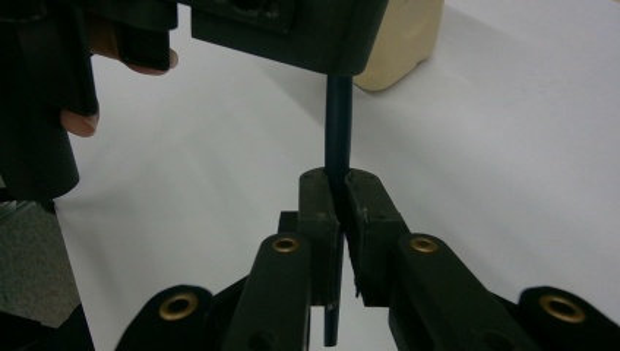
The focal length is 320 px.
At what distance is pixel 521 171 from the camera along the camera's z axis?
216 mm

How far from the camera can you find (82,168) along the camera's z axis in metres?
0.310

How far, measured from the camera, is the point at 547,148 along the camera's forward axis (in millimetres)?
220

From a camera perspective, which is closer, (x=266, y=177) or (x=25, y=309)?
(x=266, y=177)

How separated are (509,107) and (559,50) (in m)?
0.070

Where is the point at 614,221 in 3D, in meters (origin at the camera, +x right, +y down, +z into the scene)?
(0.184, 0.028, 0.191)

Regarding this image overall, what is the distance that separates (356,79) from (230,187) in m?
0.137

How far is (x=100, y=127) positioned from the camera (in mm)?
331

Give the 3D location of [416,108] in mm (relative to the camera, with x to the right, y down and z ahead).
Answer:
(87, -54, 258)

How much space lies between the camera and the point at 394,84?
0.274 m

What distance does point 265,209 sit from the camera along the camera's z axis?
0.807 feet

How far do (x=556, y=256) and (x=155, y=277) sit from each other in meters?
0.271

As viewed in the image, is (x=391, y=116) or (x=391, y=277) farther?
(x=391, y=116)

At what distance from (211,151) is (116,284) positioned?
12.9cm

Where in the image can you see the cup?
(398, 44)

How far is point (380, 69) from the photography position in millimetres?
243

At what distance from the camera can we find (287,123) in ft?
0.918
